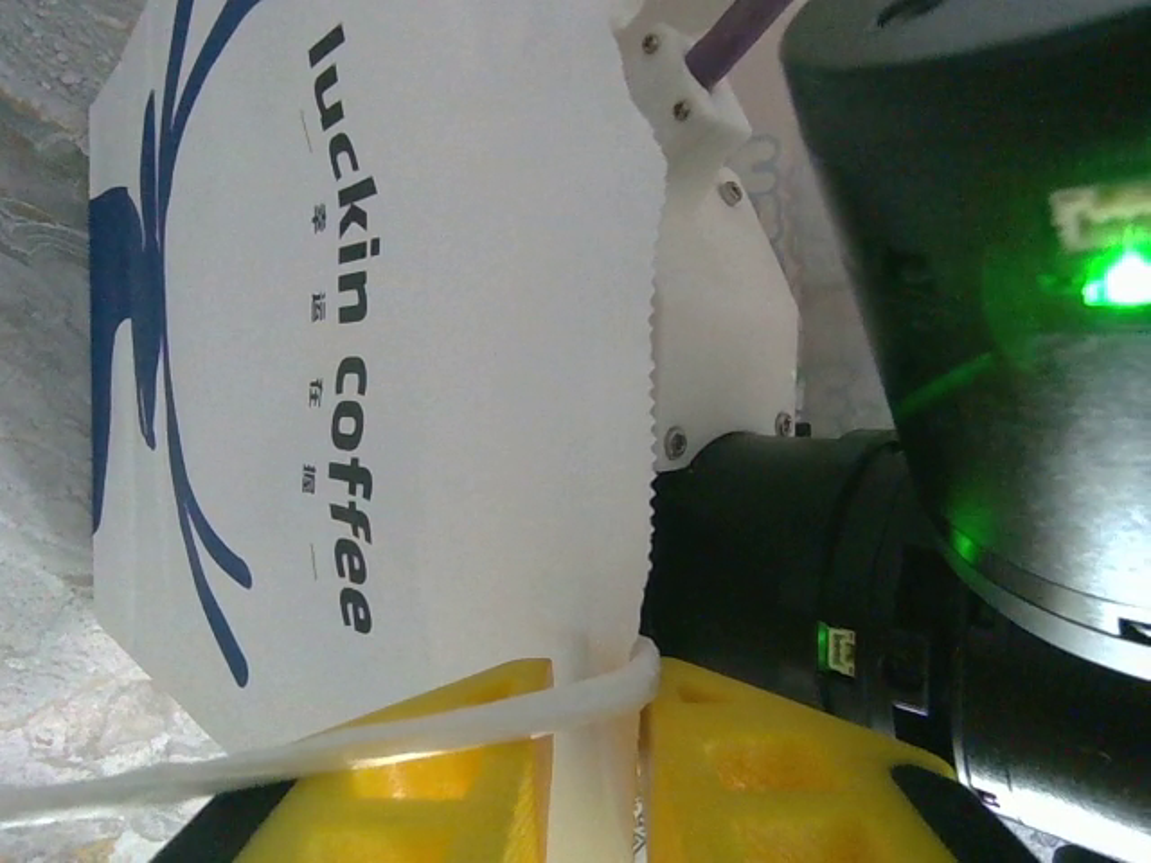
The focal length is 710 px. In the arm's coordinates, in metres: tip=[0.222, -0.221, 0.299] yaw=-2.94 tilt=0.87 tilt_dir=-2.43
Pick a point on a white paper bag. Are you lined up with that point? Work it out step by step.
White paper bag: at (362, 360)
Going straight down, the gripper lands at: (413, 621)
Offset right in the image ~ 0.000 m
Offset up in the image ~ 0.046 m
Image right, in the arm's axes = (cos(yaw), sin(yaw)) = (cos(-2.94), sin(-2.94)) = (-0.980, -0.200)
Image up, in the arm's axes = (-sin(yaw), cos(yaw)) = (0.200, -0.980)
Move = offset right * image right + offset up * image up = 0.000 * (-0.980, -0.200) + 0.046 * (0.200, -0.980) = (0.009, -0.045) m
Target = tip + move = (0.222, -0.221) + (0.009, -0.045) = (0.231, -0.266) m
Distance to move = sqrt(0.009**2 + (-0.045)**2) = 0.046 m
Lined up (within 0.02 m)? 0.046 >= 0.02, so no
